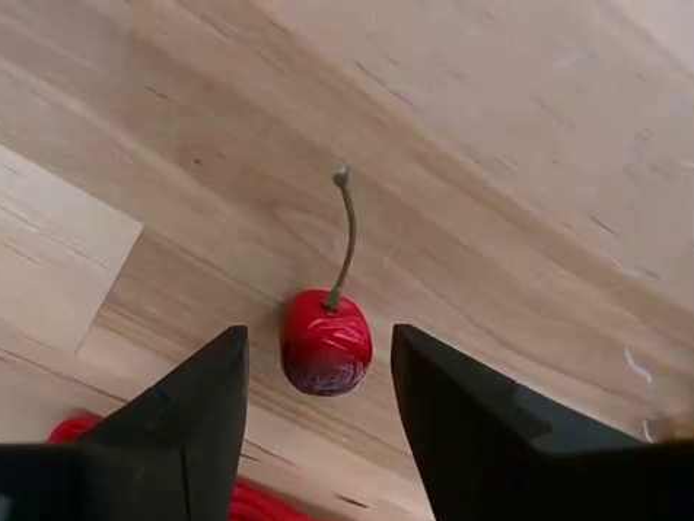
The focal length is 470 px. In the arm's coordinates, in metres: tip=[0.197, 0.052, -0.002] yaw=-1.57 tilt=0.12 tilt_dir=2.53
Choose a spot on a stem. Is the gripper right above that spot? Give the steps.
Stem: pixel (341, 177)
Spot straight below the gripper: (328, 344)
Offset right in the image ≈ 0.002 m
Offset up in the image ≈ 0.036 m
Image right, in the arm's axes = (cos(yaw), sin(yaw)) = (cos(-1.57), sin(-1.57)) = (0.001, -1.000)
Image up, in the arm's axes = (-sin(yaw), cos(yaw)) = (1.000, 0.001)
Move = offset right · image right + offset up · image up = 0.002 · (0.001, -1.000) + 0.036 · (1.000, 0.001) = (0.036, -0.002) m
Goal = tip + move = (0.197, 0.052) + (0.036, -0.002) = (0.233, 0.050) m
Length of the move = √(0.036² + (-0.002)²) = 0.036 m
Lined up (within 0.02 m)? 0.036 ≥ 0.02, so no
